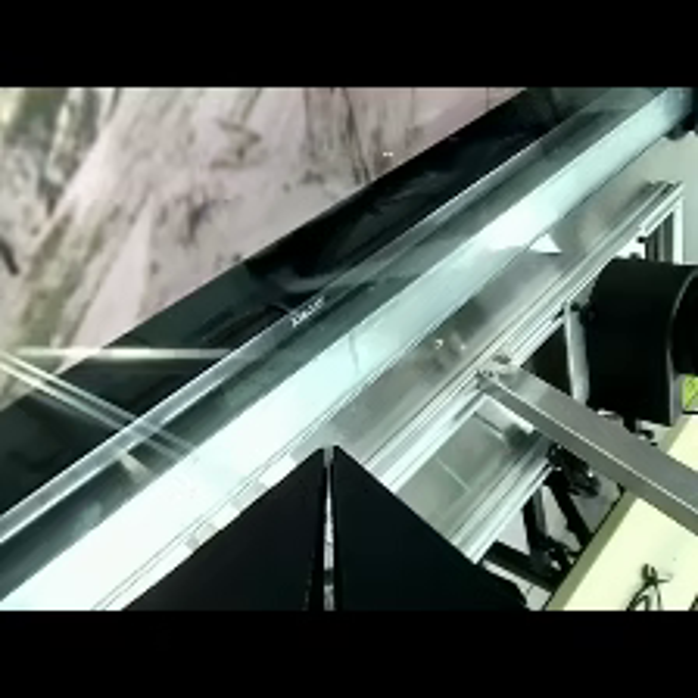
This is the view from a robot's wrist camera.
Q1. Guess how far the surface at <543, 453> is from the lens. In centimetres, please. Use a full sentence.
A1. The depth of the surface at <543, 453> is 65.0 centimetres.

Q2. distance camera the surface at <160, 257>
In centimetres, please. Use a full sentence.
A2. The camera is separated from the surface at <160, 257> by 37.8 centimetres.

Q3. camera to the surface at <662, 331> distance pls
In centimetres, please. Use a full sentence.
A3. The surface at <662, 331> is at a depth of 59.0 centimetres.

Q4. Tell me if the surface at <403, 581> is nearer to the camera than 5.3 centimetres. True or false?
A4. False

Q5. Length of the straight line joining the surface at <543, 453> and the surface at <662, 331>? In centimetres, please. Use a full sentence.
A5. The segment joining the surface at <543, 453> and the surface at <662, 331> has a length of 14.2 centimetres.

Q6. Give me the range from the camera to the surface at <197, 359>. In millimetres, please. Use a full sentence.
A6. The surface at <197, 359> lies at roughly 405 millimetres from the camera.

